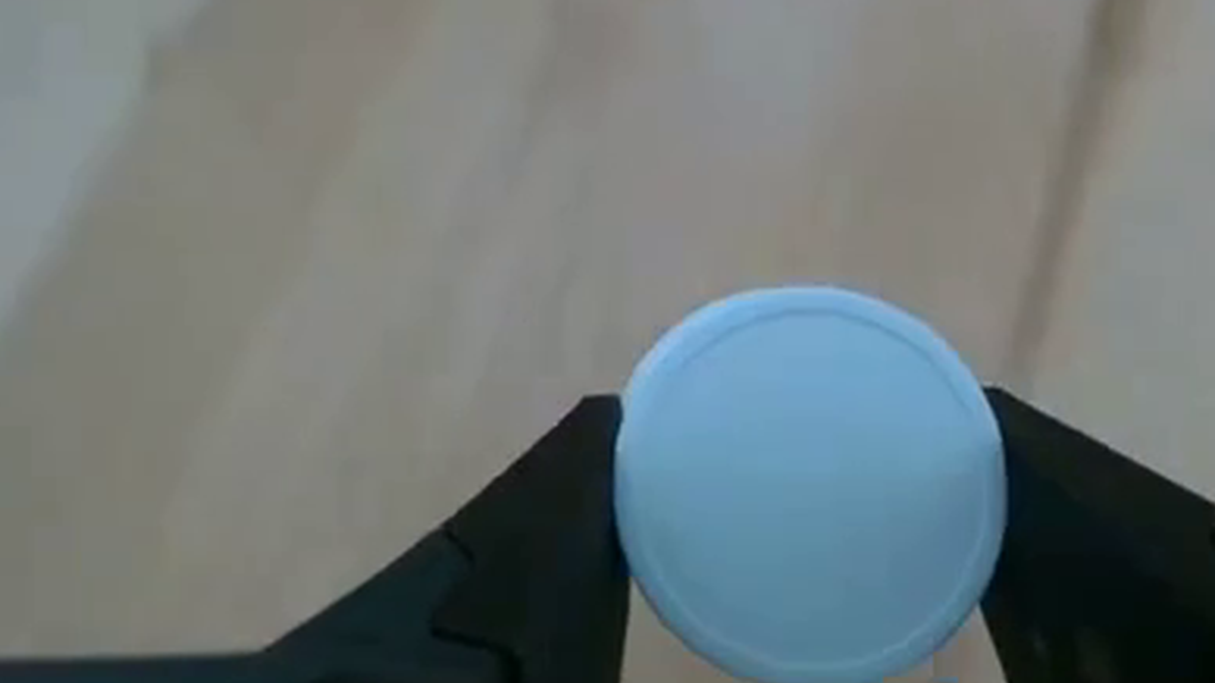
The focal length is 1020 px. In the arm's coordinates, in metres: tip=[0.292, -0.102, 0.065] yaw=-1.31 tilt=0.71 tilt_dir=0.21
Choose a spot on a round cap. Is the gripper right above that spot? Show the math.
Round cap: at (812, 443)
Spot straight below the gripper: (784, 425)
Error right in the image ~ 0.001 m
Error up in the image ~ -0.005 m
Image right, in the arm's axes = (cos(yaw), sin(yaw)) = (cos(-1.31), sin(-1.31)) = (0.258, -0.966)
Image up, in the arm's axes = (-sin(yaw), cos(yaw)) = (0.966, 0.258)
Move = error right * image right + error up * image up = 0.001 * (0.258, -0.966) + (-0.005) * (0.966, 0.258) = (-0.005, -0.002) m
New position = tip + move = (0.292, -0.102) + (-0.005, -0.002) = (0.287, -0.104) m
Distance to move = sqrt((-0.005)**2 + (-0.002)**2) = 0.005 m
Lined up (within 0.02 m)? 0.005 < 0.02, so yes
